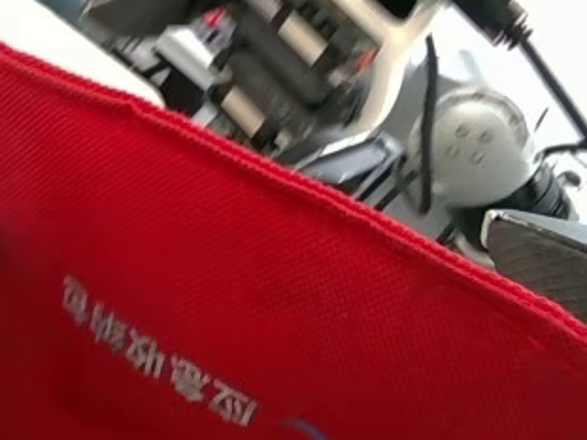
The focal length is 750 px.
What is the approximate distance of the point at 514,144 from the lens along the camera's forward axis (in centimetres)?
36.1

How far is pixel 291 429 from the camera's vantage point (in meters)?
0.088

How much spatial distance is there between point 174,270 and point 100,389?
0.073 feet

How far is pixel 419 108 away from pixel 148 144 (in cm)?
27.8

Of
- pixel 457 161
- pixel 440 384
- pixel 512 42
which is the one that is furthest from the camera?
pixel 457 161

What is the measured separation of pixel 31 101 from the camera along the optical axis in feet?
0.282

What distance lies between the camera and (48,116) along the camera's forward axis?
0.086 metres

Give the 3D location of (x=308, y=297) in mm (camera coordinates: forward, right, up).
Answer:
(81, 1, -8)

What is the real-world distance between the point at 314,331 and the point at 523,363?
2.1 centimetres

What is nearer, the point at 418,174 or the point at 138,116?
the point at 138,116

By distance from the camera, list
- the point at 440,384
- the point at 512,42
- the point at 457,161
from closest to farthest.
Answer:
1. the point at 440,384
2. the point at 512,42
3. the point at 457,161

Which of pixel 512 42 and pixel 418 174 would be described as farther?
pixel 418 174

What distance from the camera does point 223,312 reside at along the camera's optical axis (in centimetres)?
8.5

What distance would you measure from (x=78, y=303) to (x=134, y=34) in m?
0.197

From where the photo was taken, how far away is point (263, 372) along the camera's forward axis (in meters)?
0.086

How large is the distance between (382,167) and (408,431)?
0.575ft

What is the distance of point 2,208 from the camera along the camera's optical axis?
0.092 metres

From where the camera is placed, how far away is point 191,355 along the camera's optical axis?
8.9 centimetres

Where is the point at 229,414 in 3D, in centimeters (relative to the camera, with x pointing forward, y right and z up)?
(9.0, -0.8, -2.3)

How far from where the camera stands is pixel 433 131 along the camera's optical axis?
350 mm

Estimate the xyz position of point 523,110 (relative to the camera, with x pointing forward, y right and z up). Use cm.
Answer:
(39.2, 11.5, 5.6)

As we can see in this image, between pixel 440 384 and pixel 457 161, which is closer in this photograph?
pixel 440 384

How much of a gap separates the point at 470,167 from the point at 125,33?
0.594 ft
